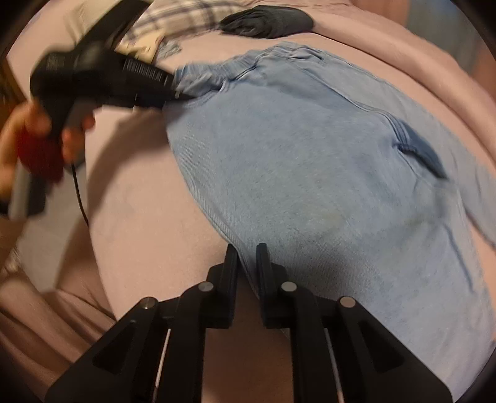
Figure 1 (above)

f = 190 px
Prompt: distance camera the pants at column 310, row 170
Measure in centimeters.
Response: 12.6 centimetres

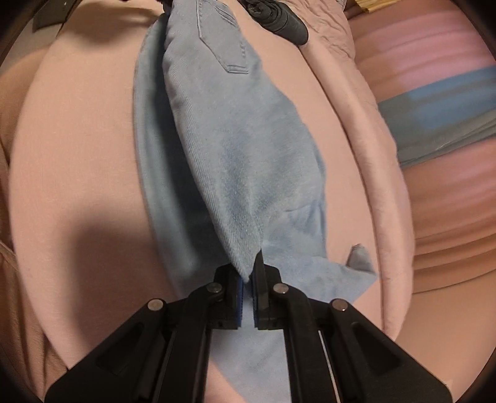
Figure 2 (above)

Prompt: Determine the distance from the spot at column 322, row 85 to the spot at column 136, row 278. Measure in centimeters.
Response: 49.2 centimetres

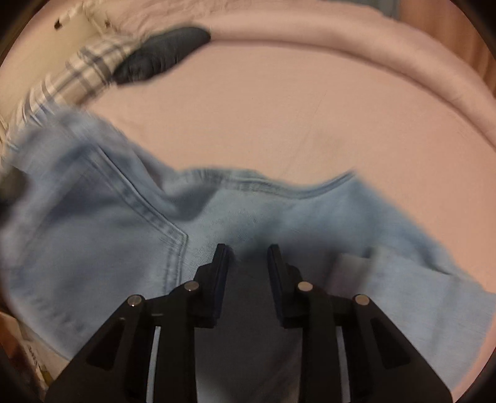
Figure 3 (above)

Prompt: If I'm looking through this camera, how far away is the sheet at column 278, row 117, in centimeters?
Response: 18.9 centimetres

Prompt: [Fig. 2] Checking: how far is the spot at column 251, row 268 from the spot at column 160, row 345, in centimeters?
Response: 5.9 centimetres

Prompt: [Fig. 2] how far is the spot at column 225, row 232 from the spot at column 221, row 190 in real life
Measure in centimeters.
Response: 2.5 centimetres

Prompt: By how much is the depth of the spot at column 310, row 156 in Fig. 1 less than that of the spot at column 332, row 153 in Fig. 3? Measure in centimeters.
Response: 3.1 centimetres

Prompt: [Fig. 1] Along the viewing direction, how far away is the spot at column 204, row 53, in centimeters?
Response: 29.8 centimetres

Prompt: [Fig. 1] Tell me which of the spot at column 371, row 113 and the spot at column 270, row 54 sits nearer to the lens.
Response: The spot at column 371, row 113

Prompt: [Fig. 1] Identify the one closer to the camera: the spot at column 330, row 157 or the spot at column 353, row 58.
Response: The spot at column 330, row 157

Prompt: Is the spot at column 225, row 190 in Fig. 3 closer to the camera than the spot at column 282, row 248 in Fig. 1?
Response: Nope

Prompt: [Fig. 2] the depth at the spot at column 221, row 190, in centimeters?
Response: 10.4 centimetres

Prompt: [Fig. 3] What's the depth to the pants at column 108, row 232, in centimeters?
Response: 14.0 centimetres

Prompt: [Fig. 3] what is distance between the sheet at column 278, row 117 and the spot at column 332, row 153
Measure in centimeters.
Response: 7.1 centimetres

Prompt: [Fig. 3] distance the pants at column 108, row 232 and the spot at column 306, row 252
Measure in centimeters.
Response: 17.3 centimetres

